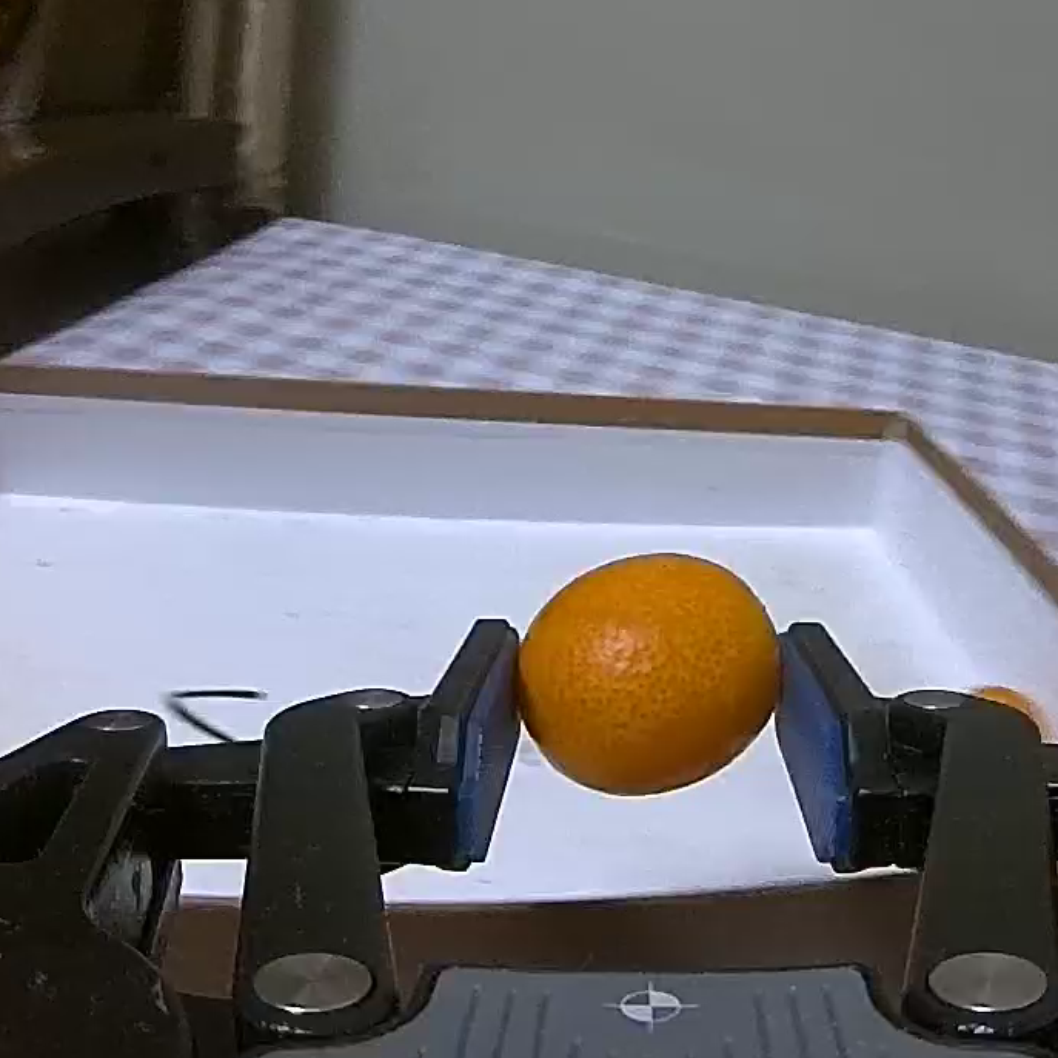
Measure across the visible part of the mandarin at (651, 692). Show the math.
Real size ≈ 3.1 cm
Edge pixels: (635, 557), (664, 794)
Size in the image = √((664 - 635)² + (794 - 557)²) = 239 px
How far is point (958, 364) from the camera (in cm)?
59.2
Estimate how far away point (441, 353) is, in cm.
51.1
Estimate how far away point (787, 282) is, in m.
0.68
